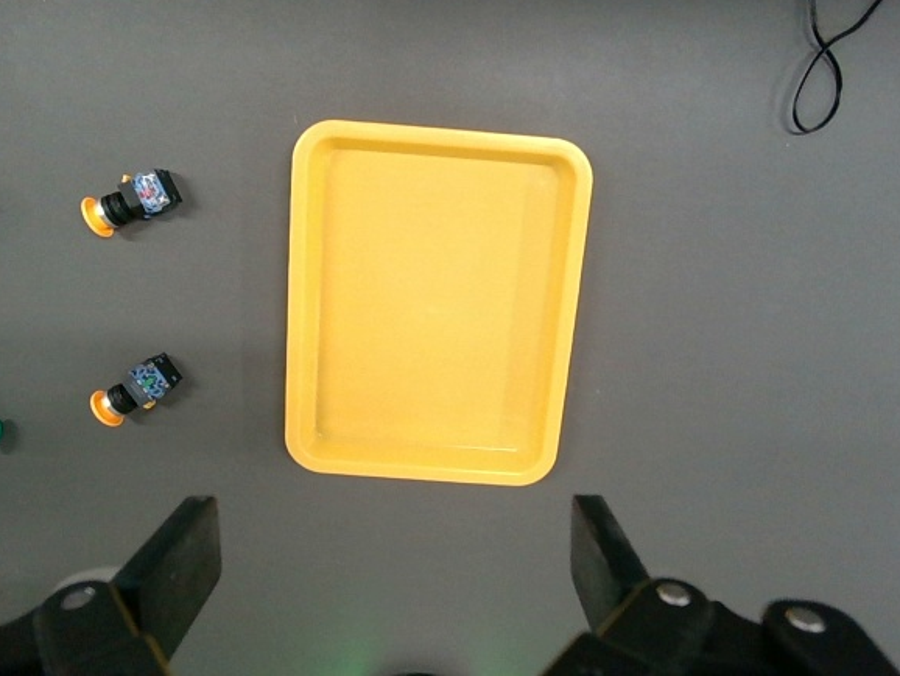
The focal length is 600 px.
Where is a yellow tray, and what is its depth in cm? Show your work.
Location: (435, 318)
Opposite edges: (416, 479), (445, 130)
Size in the image = √((445 − 416)² + (479 − 130)²) = 350 px
Physical size ≈ 33.1 cm
Depth = focal length × physical size ÷ size in the image = 600 × 33.1 ÷ 350 = 56.7 cm
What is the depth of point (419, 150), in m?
0.543
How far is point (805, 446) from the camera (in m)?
0.616
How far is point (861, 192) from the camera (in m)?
0.559
